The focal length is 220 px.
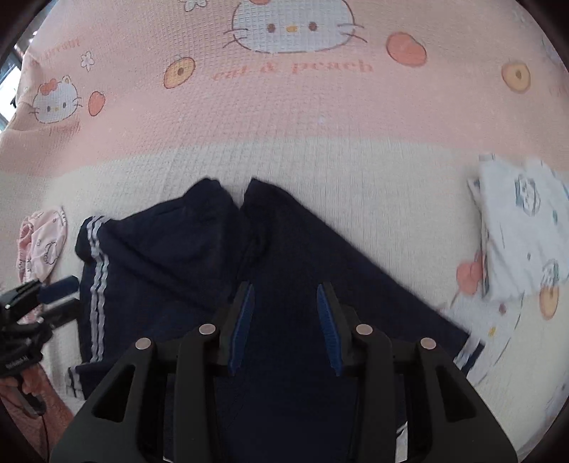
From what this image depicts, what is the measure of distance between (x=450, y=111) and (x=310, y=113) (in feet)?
0.636

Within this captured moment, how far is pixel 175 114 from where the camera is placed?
25.3cm

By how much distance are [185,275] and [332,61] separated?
0.316 metres

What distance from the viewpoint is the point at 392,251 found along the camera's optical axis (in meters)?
0.156

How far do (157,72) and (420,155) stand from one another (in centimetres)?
40.3

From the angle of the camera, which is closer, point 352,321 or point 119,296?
point 352,321

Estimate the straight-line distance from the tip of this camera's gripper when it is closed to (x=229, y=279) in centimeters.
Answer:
5.0

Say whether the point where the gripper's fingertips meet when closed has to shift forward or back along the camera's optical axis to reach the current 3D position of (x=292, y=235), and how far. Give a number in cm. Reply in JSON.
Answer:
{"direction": "forward", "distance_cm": 3.5}

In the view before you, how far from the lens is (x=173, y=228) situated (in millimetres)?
176

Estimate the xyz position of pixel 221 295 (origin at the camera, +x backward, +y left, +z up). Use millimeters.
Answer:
(-156, 46, -46)

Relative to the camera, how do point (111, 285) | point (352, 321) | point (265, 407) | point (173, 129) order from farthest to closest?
point (173, 129) → point (111, 285) → point (265, 407) → point (352, 321)

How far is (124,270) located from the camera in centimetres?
17.6

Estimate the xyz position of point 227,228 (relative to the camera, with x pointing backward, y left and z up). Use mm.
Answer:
(-166, 42, 5)

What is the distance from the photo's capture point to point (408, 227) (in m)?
0.160

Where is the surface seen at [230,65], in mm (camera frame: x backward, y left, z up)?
(-242, 75, 245)

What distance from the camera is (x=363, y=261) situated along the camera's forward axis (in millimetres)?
152

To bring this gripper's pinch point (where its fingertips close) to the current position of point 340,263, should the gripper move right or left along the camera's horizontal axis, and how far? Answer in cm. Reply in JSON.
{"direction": "right", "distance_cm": 4.1}

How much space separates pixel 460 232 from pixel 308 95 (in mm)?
221

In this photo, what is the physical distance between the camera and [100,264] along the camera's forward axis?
182mm

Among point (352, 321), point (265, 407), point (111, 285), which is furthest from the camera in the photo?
point (111, 285)

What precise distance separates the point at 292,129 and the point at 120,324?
0.267m

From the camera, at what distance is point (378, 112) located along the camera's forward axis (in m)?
0.201

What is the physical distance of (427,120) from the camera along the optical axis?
189 millimetres

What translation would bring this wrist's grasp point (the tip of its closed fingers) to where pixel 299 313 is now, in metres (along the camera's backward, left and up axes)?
(-0.018, -0.011, -0.020)

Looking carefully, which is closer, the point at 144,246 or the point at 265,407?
the point at 265,407

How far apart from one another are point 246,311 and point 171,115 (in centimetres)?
29.7

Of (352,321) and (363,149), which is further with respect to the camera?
(363,149)
